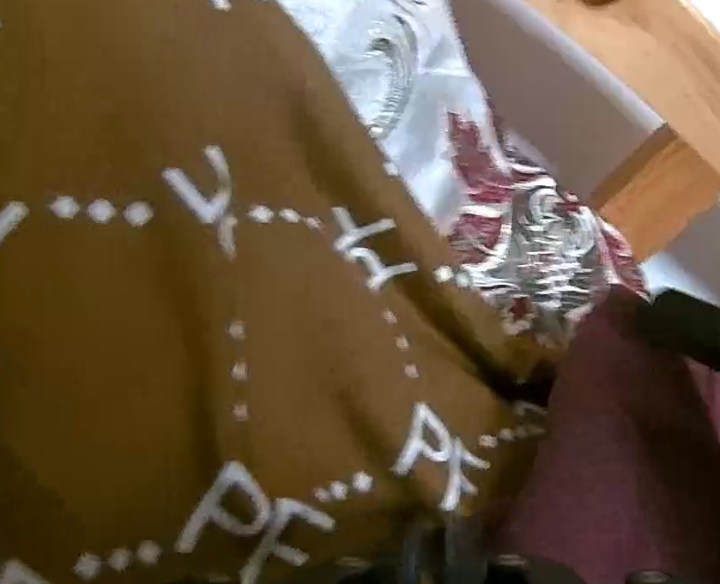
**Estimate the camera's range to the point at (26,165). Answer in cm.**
Estimated at 12.0cm.

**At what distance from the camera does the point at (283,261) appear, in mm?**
Approximately 170mm.

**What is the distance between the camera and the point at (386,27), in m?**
The camera is 0.229m from the point at (386,27).

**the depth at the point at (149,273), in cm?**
It's about 13.7cm away.

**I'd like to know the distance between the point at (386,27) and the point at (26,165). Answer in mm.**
I get 153mm.

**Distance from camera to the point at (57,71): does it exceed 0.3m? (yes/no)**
no

